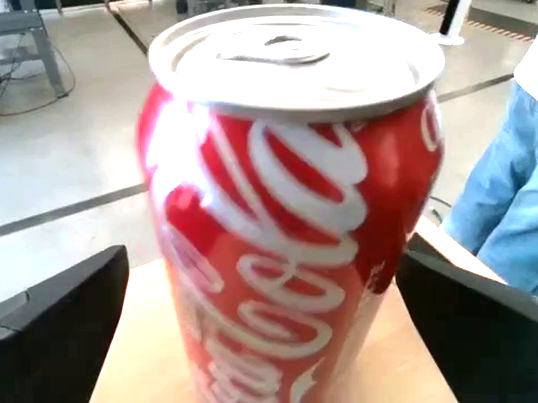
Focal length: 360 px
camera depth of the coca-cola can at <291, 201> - 7.1 centimeters
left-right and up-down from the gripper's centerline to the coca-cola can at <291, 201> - right 0.0 centimeters, then up 3.0 centimeters
